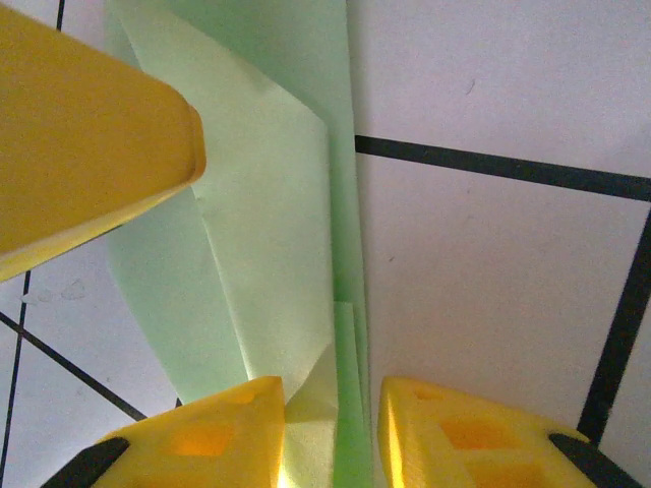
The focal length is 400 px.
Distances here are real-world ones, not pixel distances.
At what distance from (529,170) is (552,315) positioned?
0.028m

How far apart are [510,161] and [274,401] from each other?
0.221 feet

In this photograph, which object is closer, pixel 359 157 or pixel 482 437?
pixel 482 437

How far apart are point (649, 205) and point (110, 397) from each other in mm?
164

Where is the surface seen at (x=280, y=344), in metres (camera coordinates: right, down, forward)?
(-0.012, 0.025, 0.105)

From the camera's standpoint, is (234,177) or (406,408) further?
(234,177)

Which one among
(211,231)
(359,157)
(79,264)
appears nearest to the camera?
(359,157)

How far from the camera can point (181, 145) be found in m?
0.066

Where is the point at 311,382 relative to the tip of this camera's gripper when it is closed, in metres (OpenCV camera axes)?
(-0.005, -0.001, 0.006)

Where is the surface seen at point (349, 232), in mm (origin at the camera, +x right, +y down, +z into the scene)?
(6, -4, 95)

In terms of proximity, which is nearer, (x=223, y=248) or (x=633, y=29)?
(x=633, y=29)

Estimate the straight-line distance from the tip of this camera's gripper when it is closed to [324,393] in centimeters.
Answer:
0.4

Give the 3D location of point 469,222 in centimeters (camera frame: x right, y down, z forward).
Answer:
(3.0, -0.5, 8.2)

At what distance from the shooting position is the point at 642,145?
6.8cm

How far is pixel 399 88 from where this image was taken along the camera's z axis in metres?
0.089

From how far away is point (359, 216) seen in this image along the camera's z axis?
9.4 centimetres

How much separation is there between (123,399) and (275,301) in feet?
0.255

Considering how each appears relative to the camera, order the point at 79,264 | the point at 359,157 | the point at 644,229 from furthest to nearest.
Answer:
the point at 79,264 > the point at 359,157 > the point at 644,229

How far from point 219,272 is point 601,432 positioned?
0.095m

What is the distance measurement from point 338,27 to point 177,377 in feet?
0.360

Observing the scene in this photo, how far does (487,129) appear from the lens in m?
0.080

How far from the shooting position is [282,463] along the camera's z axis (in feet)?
0.324

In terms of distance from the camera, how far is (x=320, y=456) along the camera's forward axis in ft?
0.316

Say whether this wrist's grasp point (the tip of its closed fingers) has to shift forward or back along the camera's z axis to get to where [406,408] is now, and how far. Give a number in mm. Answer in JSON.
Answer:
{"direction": "back", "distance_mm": 19}

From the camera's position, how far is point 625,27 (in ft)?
0.227

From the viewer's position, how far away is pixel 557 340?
7.5 cm

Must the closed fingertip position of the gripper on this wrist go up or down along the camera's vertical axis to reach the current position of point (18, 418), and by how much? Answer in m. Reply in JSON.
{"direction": "down", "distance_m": 0.040}
